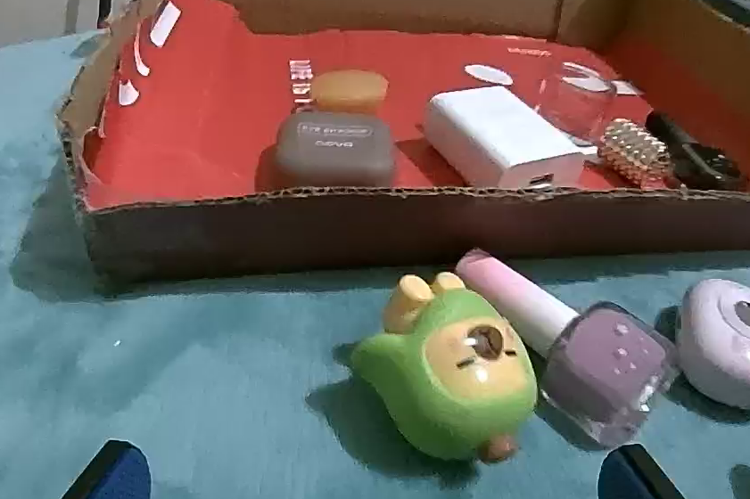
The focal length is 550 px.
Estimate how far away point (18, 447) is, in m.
0.126
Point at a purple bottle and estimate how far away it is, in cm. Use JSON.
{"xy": [610, 364], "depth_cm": 14.3}
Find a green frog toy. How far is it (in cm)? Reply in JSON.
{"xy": [452, 372], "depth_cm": 12.3}
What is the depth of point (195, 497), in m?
0.124
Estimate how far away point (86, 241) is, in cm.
15.3
